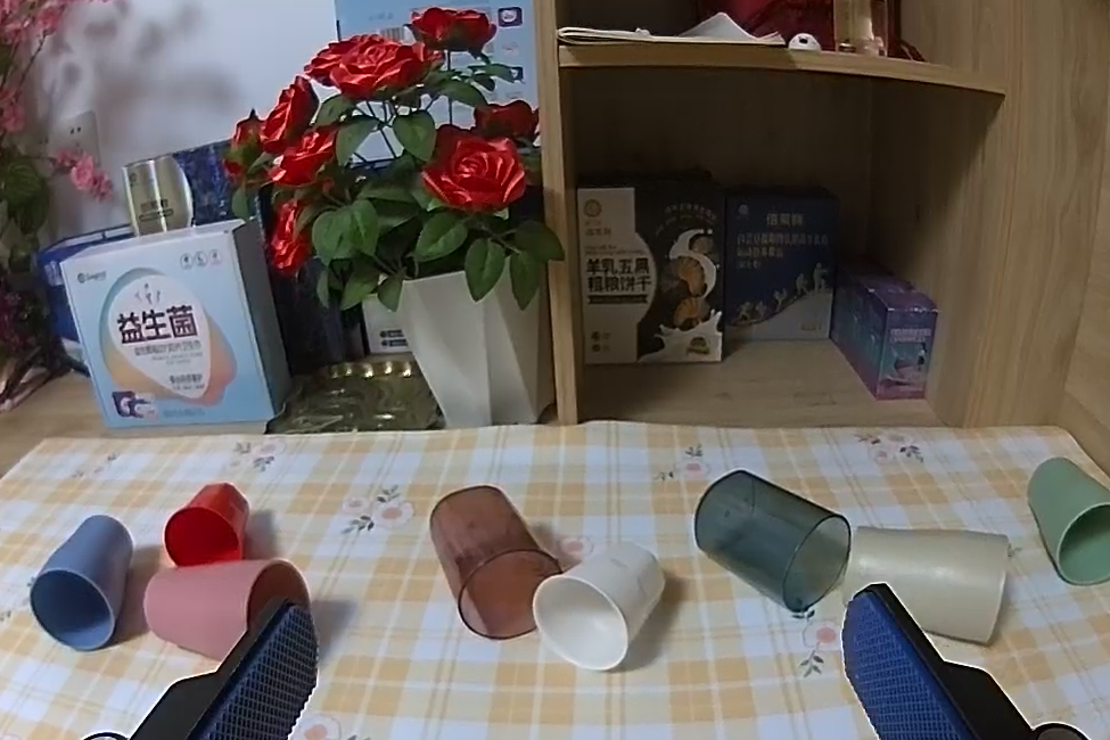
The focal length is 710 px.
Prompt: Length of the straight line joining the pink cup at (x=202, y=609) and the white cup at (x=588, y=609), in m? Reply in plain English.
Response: Straight-line distance, the pink cup at (x=202, y=609) to the white cup at (x=588, y=609): 0.244 m.

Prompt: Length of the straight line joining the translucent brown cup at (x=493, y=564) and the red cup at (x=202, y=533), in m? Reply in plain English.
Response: Straight-line distance, the translucent brown cup at (x=493, y=564) to the red cup at (x=202, y=533): 0.258 m.

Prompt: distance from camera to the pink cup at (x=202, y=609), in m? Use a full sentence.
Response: The distance between the lens and the pink cup at (x=202, y=609) is 0.385 m.

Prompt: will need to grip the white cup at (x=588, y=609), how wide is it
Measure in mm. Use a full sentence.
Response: From the image, the width of the white cup at (x=588, y=609) is estimated at 59 mm.

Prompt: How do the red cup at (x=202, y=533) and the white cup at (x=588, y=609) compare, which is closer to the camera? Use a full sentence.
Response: Looking at the red cup at (x=202, y=533) and the white cup at (x=588, y=609), what sits nearer the lens is the white cup.

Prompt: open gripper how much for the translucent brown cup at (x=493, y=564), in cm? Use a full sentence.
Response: The physical width of the translucent brown cup at (x=493, y=564) comes out to 6.1 cm.

